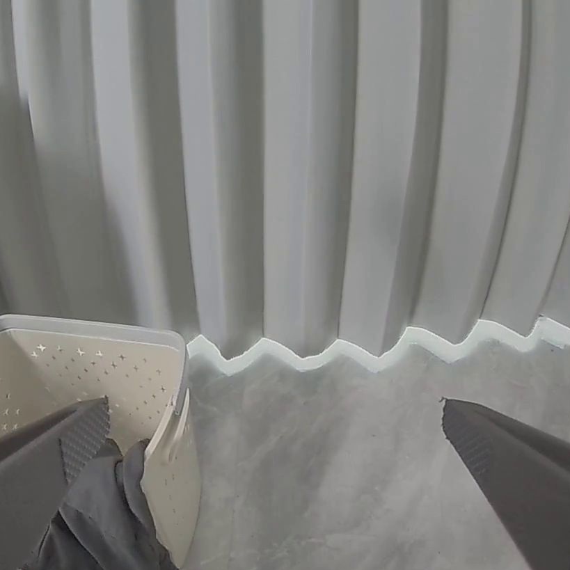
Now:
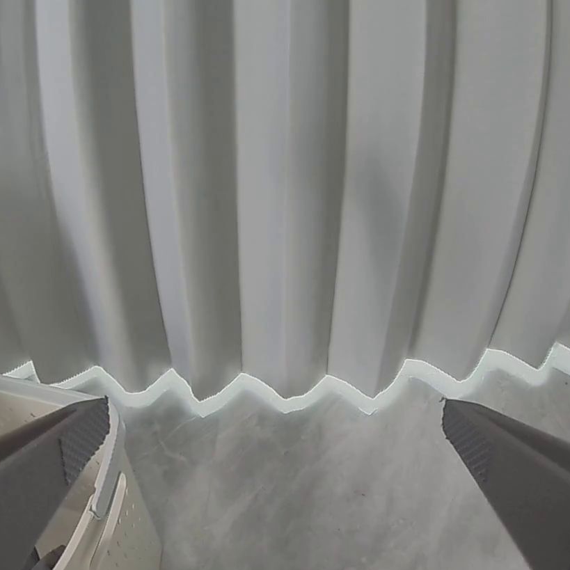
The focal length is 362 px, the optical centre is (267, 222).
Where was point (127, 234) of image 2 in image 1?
[170, 211]
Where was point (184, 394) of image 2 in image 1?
[212, 357]
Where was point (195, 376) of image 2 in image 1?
[224, 338]
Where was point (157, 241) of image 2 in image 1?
[195, 218]
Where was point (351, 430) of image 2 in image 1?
[361, 384]
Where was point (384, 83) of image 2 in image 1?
[388, 87]
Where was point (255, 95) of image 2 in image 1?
[283, 95]
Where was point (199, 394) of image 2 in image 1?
[227, 355]
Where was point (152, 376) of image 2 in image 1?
[184, 341]
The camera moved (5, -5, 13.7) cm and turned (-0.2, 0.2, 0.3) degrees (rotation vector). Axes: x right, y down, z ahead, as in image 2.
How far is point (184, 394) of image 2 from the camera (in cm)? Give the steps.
Match in image 1: (212, 357)
Lens distortion: too large to triangulate
Depth by eye ≈ 84.2 cm
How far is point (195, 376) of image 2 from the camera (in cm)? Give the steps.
Match in image 1: (224, 338)
Lens distortion: too large to triangulate
Depth by eye ≈ 78.2 cm
